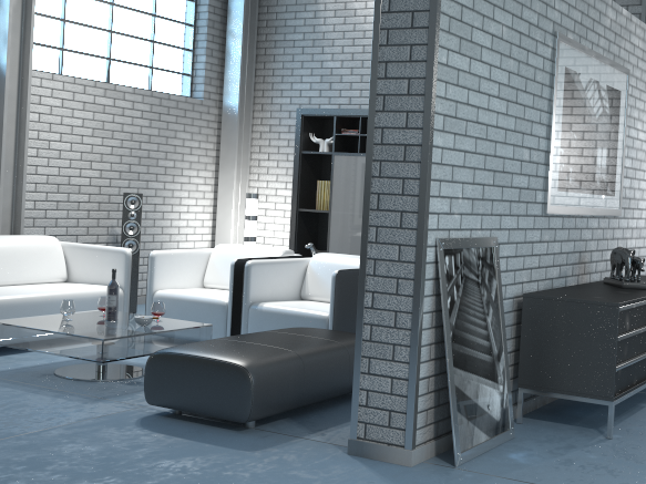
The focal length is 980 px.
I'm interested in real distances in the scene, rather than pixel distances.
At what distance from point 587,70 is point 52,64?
4.82 metres

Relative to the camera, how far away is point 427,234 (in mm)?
4179

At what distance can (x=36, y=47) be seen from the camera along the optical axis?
8.44 metres

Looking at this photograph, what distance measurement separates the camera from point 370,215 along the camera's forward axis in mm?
4305

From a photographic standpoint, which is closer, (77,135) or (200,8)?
(77,135)

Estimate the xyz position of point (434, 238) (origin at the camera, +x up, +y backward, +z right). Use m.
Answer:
(0.01, -4.26, 0.49)

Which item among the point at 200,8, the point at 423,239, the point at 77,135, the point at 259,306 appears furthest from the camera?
the point at 200,8

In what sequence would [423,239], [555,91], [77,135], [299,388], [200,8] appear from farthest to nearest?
1. [200,8]
2. [77,135]
3. [555,91]
4. [299,388]
5. [423,239]

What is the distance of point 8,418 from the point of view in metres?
4.82

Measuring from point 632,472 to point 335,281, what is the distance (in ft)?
8.28

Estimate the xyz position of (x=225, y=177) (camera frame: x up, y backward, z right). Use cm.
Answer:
(65, -1005, -98)

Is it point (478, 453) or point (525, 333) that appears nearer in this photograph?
point (478, 453)

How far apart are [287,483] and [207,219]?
6.44 m

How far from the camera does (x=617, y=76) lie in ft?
20.8

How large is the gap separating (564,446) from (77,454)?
221 centimetres

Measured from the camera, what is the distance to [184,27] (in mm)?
9935

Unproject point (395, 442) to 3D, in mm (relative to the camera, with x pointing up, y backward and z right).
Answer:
(-864, -4254, 313)

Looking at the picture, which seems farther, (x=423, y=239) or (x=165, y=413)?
(x=165, y=413)

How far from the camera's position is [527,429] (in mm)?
4974

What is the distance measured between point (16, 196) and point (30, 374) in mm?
2384

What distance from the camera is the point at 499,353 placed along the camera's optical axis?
15.5 ft

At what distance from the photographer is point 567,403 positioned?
5645mm

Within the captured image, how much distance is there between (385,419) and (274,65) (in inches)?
252
